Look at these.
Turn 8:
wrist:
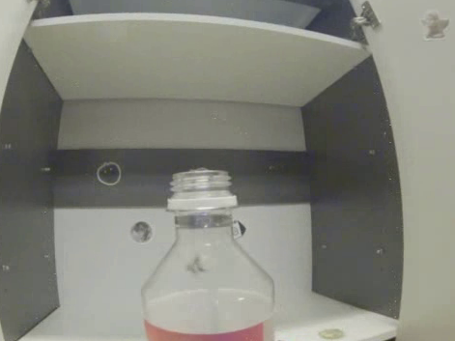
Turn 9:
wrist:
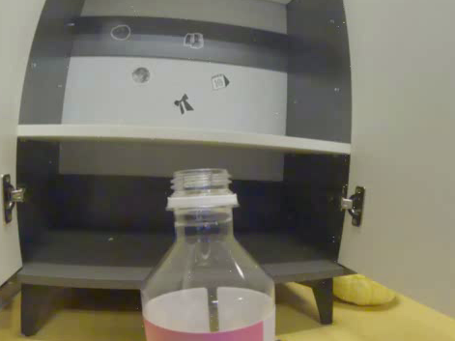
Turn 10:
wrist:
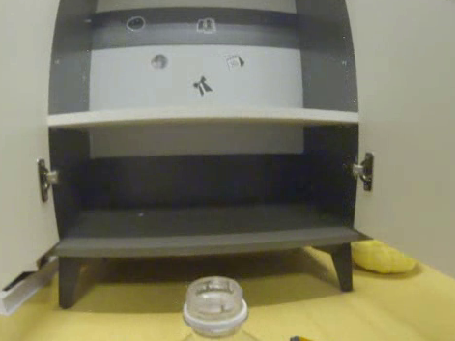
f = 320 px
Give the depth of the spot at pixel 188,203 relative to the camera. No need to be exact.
66cm
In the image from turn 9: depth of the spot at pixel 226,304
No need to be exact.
11cm
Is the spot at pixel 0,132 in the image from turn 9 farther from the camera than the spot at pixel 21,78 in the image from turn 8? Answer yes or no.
no
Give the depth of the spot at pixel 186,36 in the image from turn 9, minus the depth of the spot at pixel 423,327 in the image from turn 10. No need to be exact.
30cm
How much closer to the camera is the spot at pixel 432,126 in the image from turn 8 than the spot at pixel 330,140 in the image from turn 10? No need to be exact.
25cm
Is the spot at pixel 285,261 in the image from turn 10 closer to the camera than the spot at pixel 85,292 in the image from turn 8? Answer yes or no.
no
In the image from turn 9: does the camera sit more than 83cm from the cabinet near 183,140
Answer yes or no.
no
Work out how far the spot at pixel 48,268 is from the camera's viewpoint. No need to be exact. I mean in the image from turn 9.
34cm
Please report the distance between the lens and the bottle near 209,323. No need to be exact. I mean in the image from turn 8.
10cm
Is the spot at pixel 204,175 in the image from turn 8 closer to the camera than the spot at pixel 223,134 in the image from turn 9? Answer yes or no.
yes
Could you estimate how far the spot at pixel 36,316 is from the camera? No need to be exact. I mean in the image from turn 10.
38cm
